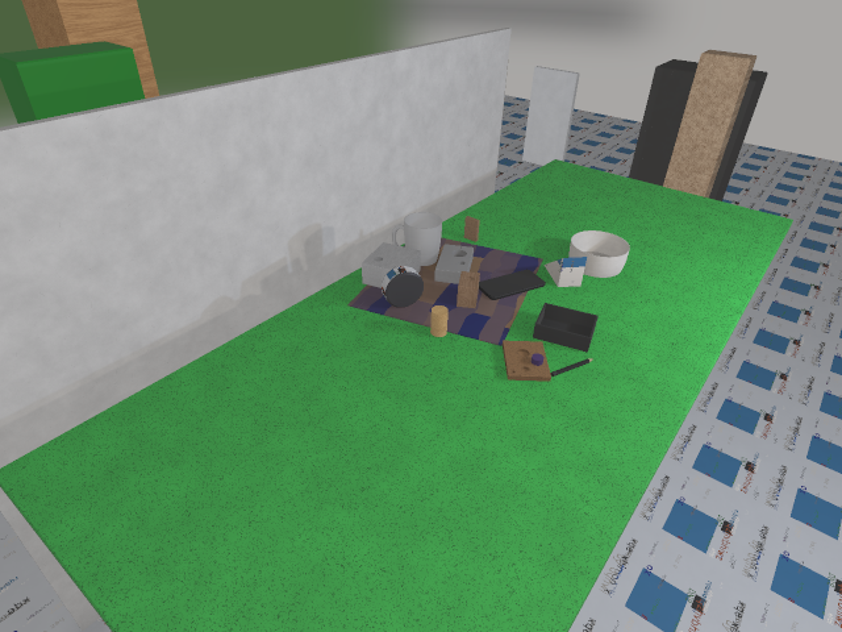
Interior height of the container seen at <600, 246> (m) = 0.055 metres
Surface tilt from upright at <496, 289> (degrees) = 89 deg
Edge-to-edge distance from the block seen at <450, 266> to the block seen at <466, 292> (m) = 0.026 metres
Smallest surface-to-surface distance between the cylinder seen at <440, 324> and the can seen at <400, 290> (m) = 0.085 metres
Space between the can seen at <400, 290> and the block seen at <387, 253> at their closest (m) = 0.023 metres
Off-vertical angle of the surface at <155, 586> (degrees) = 90 deg
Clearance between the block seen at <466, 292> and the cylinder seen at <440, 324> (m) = 0.084 metres
